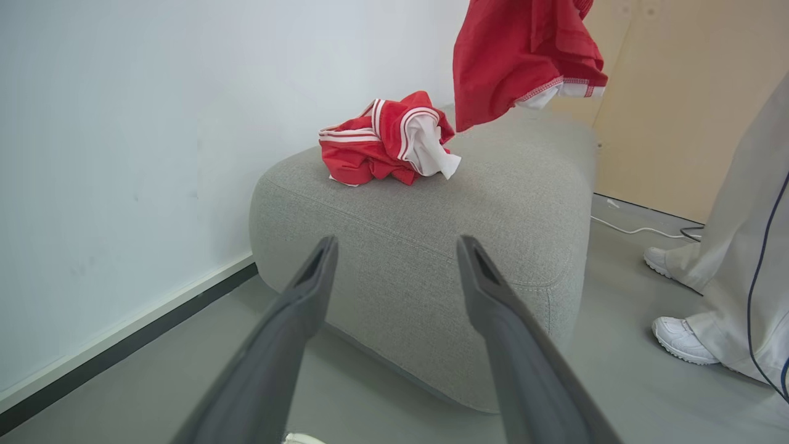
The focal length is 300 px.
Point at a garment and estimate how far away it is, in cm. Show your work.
Position in the image: (517, 55)
Edges: (452, 66), (603, 59)
Size in the image = sqrt((603 - 452)^2 + (66 - 59)^2) = 151 px
Actual size: about 15.4 cm
Distance from the camera = focal length * actual size / size in the image = 300 * 15.4 / 151 = 30.6 cm
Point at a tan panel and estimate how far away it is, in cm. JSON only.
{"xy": [684, 105], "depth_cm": 107.8}
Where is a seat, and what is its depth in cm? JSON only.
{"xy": [432, 246], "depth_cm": 39.3}
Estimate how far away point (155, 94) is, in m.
0.443
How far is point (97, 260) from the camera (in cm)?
44.8
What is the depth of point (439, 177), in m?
0.486
